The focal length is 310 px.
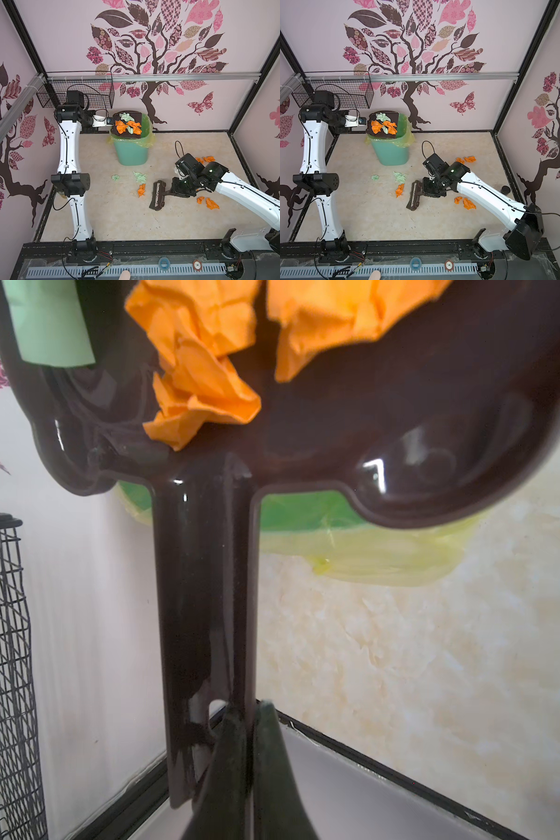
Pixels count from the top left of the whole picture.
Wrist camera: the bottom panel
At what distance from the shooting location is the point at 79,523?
0.315m

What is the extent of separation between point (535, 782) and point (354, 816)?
0.683 ft

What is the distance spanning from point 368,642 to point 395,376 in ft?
1.214

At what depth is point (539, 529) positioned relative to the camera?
30.3 centimetres

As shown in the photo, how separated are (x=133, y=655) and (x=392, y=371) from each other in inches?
16.33

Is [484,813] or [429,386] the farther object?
[484,813]

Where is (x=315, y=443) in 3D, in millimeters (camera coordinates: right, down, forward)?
(8, -26, 76)

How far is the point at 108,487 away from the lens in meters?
0.094

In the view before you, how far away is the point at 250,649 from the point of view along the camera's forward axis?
0.092m

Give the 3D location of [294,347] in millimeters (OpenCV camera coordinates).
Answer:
(2, -39, 61)

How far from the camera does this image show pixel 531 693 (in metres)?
0.331

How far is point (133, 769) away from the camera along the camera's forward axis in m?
0.412

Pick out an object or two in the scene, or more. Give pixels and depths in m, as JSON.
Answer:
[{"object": "dark brown dustpan", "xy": [398, 425], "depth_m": 0.073}]

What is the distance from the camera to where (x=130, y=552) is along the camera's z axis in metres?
0.369

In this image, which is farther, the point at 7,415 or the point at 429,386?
the point at 7,415

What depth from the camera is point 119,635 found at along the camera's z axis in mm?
369

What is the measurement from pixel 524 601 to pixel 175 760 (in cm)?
33.6

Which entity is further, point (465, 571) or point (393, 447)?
point (465, 571)
